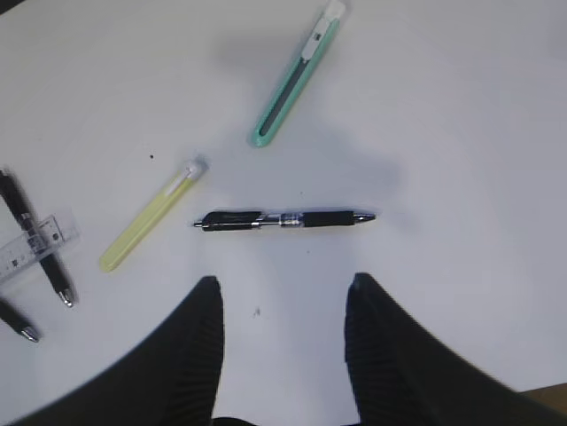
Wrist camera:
Move the jaws to point at the green knife at (297,74): how far each way?
right: 0.018 m; up: 0.019 m

What's the approach distance from the fingertips to the green knife at (297,74)?
(A) 0.116 m (B) 0.529 m (C) 0.248 m
C

Gripper aimed at the black pen, within 0.05 m?
(A) Yes (B) No
B

left or right of the gripper, the yellow knife at (147,219)?
(A) left (B) right
A

How much more must the gripper move forward for its fingers to be level with the yellow knife at (147,219)?
(A) 0.426 m (B) 0.121 m (C) 0.227 m
C

Project the fingertip-to-black pen vector onto the approach axis: how long is it?
(A) 0.094 m (B) 0.044 m (C) 0.198 m
C

